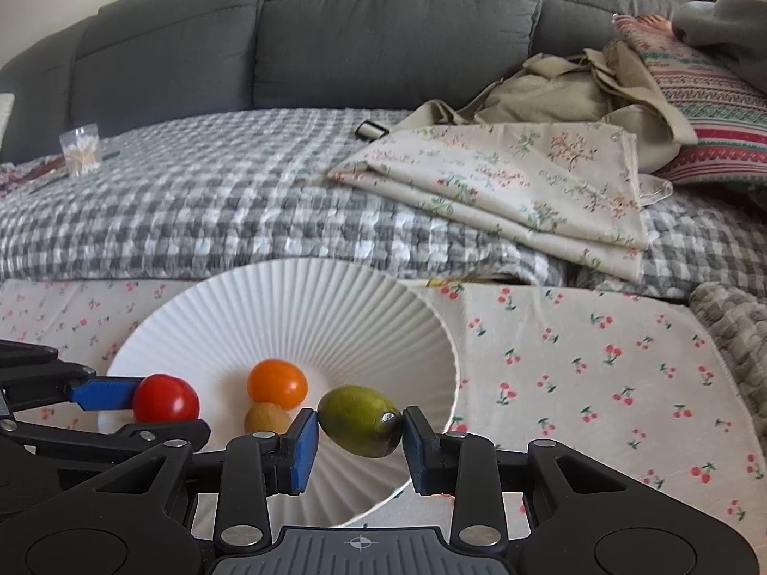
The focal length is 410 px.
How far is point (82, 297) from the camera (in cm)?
35.8
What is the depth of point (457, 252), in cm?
32.0
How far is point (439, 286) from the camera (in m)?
0.30
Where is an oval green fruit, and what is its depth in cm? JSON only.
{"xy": [360, 420], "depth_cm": 13.2}
